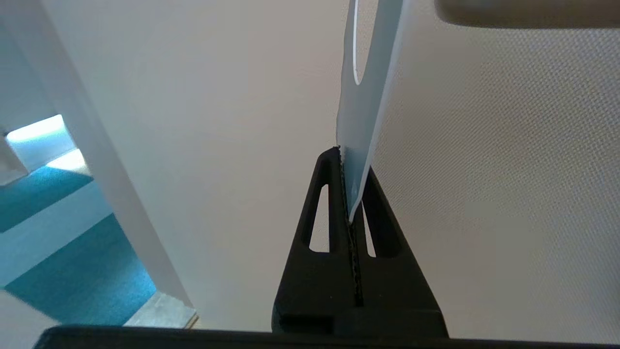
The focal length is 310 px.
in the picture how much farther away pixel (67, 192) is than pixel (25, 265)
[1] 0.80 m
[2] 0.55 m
2
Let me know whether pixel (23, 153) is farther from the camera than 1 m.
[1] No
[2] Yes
2
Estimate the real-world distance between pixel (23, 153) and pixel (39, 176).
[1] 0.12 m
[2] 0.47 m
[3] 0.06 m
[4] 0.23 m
4
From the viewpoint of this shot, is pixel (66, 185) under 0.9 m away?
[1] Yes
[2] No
2
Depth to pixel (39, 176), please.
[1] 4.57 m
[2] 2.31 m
2
